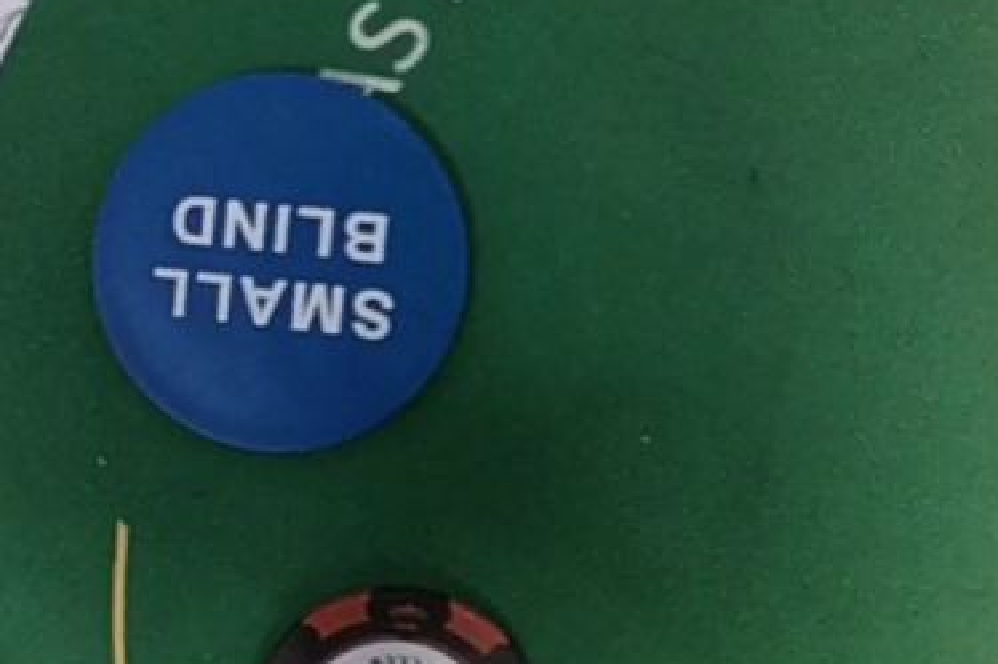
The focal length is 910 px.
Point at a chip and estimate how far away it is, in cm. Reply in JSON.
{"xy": [364, 641], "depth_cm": 11.7}
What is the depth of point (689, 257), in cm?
11.8
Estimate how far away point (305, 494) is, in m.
0.119
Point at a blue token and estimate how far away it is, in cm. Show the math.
Location: (281, 233)
Opposite edges: (281, 73), (281, 452)
Apparent size = 452 - 73 = 379 px
True size ≈ 4.9 cm
Depth = focal length · true size / apparent size = 910 · 4.9 / 379 = 11.8 cm
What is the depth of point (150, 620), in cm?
12.0
